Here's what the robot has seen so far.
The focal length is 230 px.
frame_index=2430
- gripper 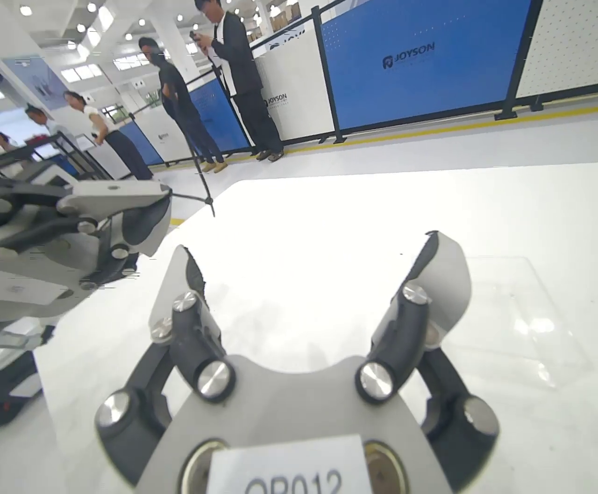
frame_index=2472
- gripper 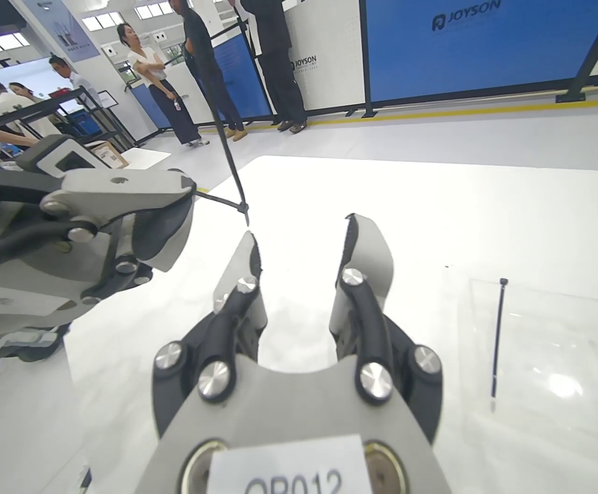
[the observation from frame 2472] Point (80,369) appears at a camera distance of 279 millimeters.
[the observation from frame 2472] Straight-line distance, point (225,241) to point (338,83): 2481 millimeters.
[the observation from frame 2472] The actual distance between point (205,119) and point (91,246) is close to 4354 millimeters.
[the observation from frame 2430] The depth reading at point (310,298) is 277 millimeters.
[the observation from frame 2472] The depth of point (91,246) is 114 millimeters.
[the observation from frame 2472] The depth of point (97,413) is 232 millimeters.
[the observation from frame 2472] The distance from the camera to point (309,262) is 310 millimeters.
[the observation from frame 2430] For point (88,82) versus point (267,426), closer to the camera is point (267,426).
